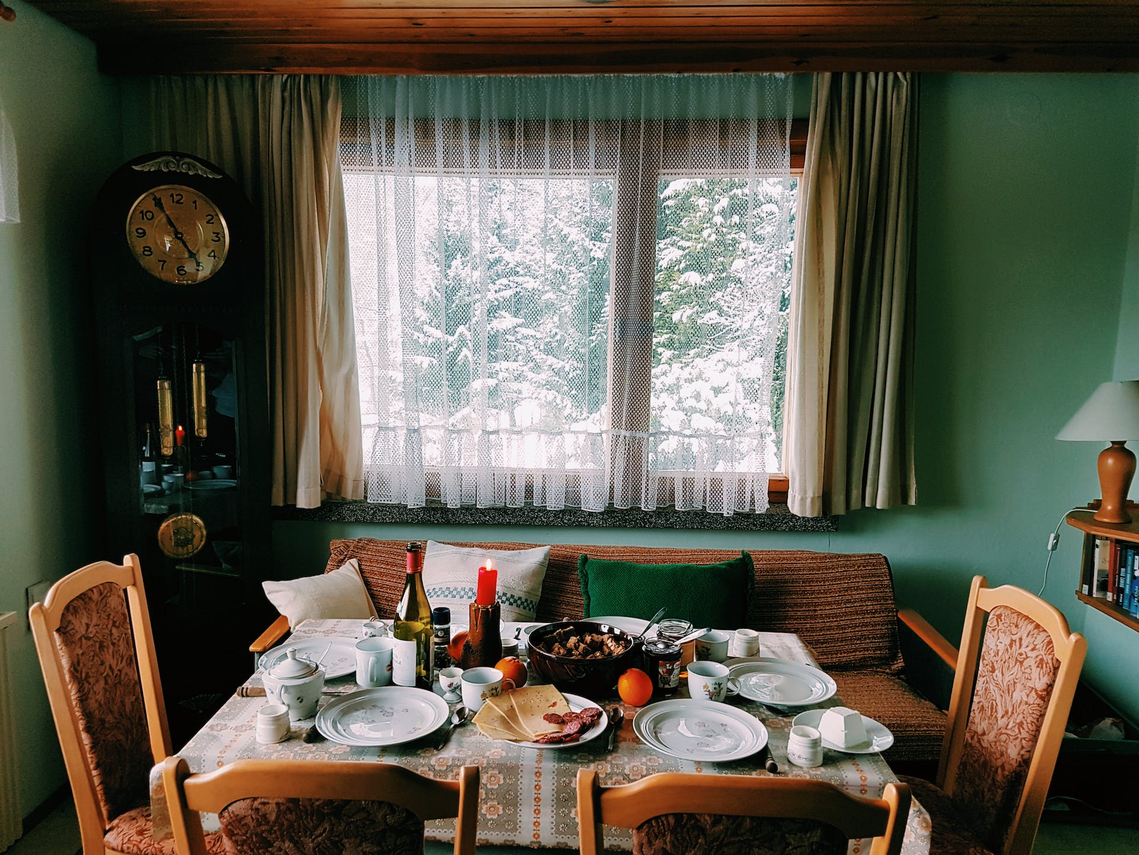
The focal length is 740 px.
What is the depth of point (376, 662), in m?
1.628
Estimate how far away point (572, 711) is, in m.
1.460
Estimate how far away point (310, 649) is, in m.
1.786
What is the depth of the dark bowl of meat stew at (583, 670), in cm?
165.2
